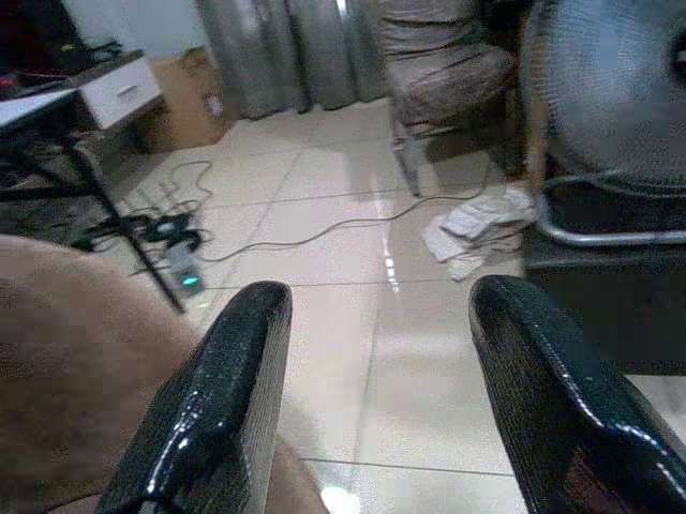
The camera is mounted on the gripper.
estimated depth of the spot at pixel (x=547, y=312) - 0.076m.
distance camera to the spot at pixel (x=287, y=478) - 0.542m.
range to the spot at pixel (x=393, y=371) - 1.031m.
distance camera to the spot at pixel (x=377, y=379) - 1.023m.
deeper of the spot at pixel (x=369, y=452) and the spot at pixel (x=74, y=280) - The spot at pixel (x=369, y=452).
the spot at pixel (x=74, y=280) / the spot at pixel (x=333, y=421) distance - 0.651m.
